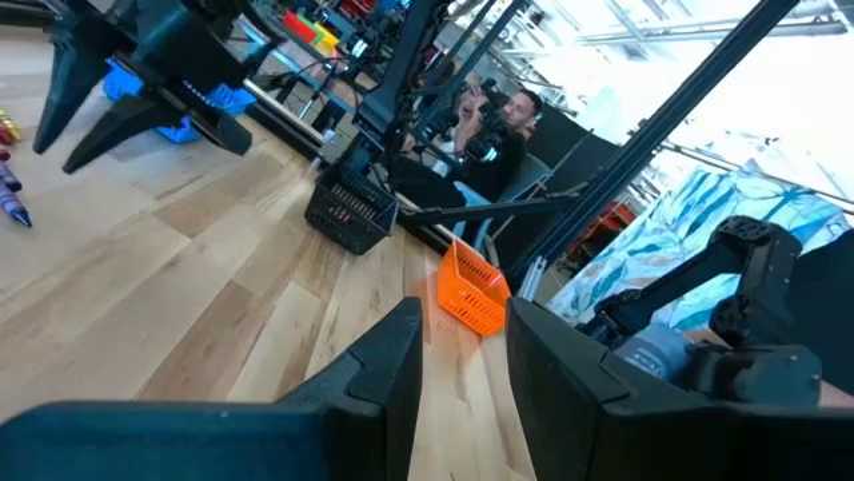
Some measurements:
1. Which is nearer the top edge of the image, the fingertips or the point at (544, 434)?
The fingertips.
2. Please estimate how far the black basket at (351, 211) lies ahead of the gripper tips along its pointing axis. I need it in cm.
Around 41.3cm.
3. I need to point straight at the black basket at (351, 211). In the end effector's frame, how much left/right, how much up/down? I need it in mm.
107mm left, 88mm down.
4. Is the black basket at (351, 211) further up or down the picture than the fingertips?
Up.
